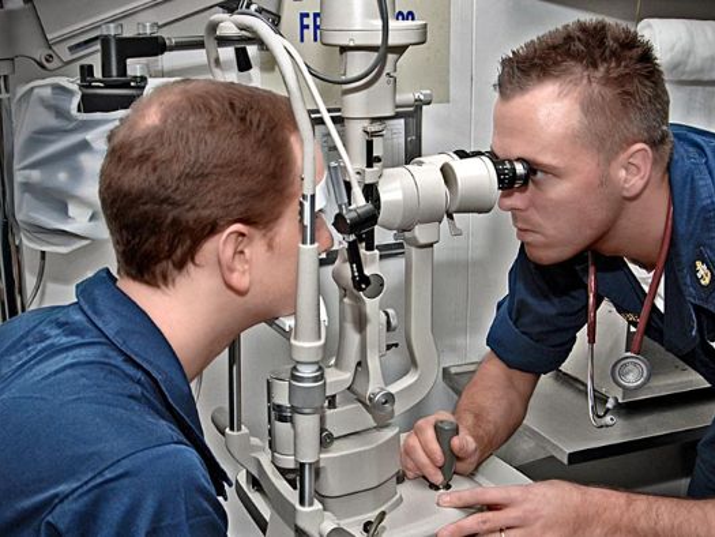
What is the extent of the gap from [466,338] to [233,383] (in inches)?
33.1

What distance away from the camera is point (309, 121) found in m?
0.97

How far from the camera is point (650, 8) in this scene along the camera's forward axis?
2.16m

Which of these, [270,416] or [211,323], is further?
[270,416]

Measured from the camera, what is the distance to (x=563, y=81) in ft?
4.49

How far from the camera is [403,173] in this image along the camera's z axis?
1.29 m

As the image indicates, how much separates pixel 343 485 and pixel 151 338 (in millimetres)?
455

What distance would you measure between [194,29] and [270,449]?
2.68ft

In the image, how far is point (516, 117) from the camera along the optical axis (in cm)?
138

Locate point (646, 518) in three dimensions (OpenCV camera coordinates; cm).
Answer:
(41, 36, 133)

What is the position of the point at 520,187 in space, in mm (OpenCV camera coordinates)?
(249, -123, 1409)

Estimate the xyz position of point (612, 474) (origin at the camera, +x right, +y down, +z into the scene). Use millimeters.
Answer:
(673, 545, 2449)

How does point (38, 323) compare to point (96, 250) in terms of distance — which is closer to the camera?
point (38, 323)

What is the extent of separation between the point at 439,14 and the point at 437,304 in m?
0.64

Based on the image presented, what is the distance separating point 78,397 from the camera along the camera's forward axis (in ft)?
2.85

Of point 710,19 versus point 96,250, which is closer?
point 96,250

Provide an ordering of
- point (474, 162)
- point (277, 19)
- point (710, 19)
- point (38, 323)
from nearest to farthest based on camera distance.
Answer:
point (38, 323) → point (474, 162) → point (277, 19) → point (710, 19)

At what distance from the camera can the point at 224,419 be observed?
59.3 inches

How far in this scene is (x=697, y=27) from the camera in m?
2.07

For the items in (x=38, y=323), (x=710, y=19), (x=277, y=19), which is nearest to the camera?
(x=38, y=323)

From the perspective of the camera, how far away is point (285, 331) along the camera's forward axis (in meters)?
1.39

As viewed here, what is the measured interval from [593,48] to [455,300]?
2.79ft

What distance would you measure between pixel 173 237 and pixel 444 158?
475mm
